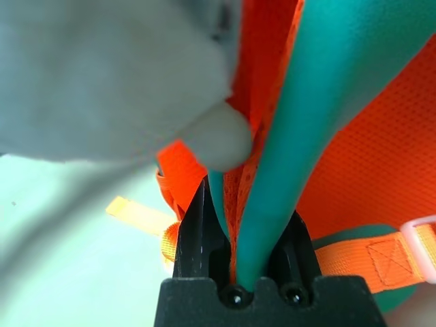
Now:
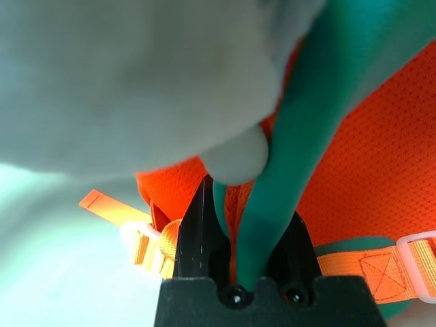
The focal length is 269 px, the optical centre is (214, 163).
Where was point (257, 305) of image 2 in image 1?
on the gripper
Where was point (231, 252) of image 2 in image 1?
moved
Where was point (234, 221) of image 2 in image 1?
moved
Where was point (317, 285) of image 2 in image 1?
on the gripper
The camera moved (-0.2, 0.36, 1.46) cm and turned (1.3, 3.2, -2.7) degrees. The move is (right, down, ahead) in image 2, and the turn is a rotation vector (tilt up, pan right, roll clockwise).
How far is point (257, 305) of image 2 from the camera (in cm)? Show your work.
Match in image 1: it moves with the camera, so can't triangulate
Depth by eye ≈ 6.0 cm
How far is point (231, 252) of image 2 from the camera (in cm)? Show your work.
Match in image 1: it moved, so can't triangulate
Depth by eye ≈ 8.5 cm
